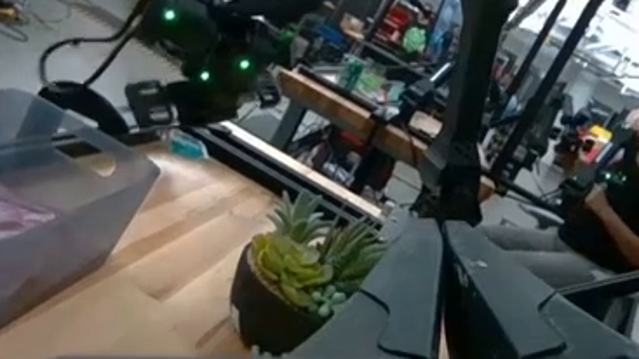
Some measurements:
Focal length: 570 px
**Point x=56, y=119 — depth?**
47.2cm

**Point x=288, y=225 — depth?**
47.4cm

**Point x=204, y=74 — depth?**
60.7cm

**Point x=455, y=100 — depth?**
67.6cm

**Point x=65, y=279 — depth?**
41.2cm

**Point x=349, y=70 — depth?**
212.6cm

